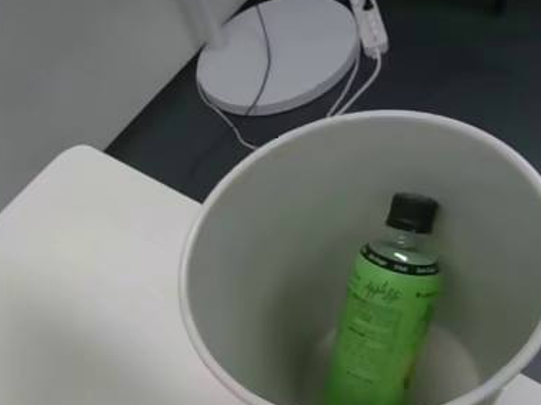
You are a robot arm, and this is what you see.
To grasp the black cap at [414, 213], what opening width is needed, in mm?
It's about 28 millimeters across.
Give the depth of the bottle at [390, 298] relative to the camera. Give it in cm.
Its depth is about 37.4 centimeters.
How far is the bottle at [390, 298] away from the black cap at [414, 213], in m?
Just about 0.059 meters.
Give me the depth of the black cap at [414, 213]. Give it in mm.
It's about 371 millimeters away.
